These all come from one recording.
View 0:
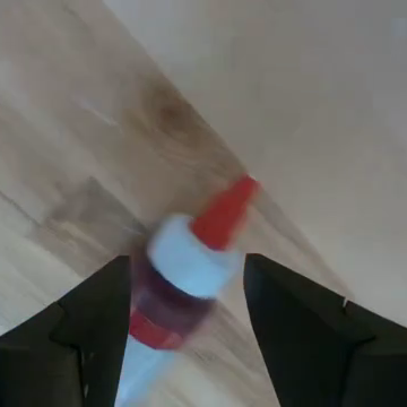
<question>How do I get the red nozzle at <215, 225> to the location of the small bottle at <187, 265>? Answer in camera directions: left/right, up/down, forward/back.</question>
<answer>1.0 centimetres to the left, 1.3 centimetres down, 0.3 centimetres back</answer>
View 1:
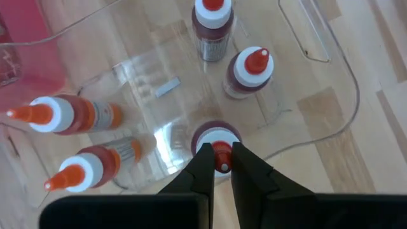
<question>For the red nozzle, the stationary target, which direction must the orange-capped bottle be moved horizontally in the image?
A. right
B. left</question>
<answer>A. right</answer>
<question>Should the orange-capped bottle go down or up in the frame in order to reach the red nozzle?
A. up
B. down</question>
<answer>A. up</answer>
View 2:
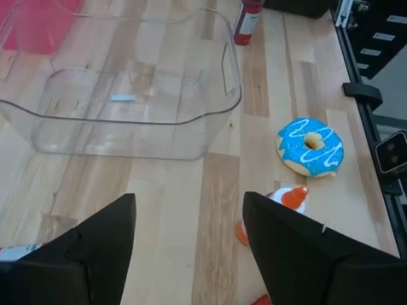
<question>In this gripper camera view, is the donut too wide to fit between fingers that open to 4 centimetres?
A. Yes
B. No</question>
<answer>A. Yes</answer>
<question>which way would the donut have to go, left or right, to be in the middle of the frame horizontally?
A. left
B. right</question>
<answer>A. left</answer>
